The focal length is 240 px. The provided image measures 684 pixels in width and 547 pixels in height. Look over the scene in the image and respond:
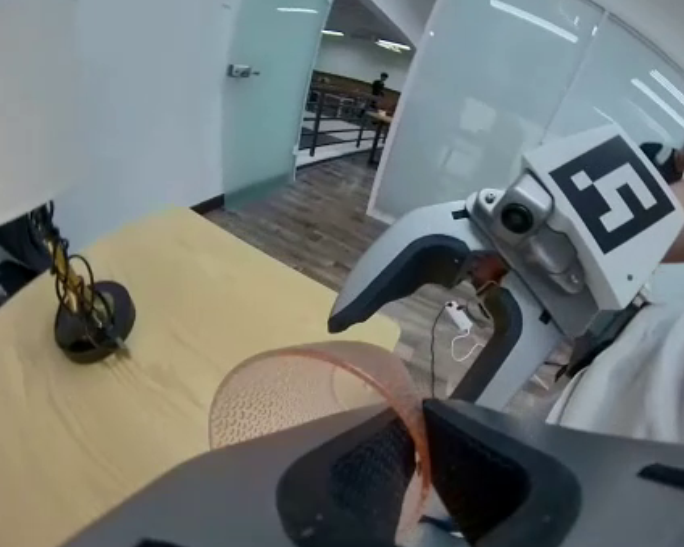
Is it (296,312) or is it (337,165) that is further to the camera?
(337,165)

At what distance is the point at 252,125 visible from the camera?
1.746 meters

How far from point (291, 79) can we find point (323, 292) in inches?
83.99

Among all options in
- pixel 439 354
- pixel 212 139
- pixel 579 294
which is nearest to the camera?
pixel 579 294

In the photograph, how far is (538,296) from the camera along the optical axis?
3.93 inches

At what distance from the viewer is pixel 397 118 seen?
1.713m

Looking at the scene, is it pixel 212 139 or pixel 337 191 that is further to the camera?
pixel 337 191

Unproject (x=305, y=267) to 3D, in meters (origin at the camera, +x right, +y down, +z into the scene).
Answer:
(-0.241, -0.043, 1.654)

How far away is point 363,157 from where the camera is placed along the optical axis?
12.762 ft

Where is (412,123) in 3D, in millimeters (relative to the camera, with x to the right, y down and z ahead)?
(486, -1178, 1674)

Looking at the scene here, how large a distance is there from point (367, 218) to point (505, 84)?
1601 millimetres

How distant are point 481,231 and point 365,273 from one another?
73 mm

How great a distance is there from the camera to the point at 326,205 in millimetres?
2338

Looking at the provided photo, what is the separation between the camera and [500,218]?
10.6cm

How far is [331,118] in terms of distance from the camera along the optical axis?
10.841ft

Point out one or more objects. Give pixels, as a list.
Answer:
- frosted glass door (271,49)

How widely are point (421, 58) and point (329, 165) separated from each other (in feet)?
6.497

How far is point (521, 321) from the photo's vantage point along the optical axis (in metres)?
0.102
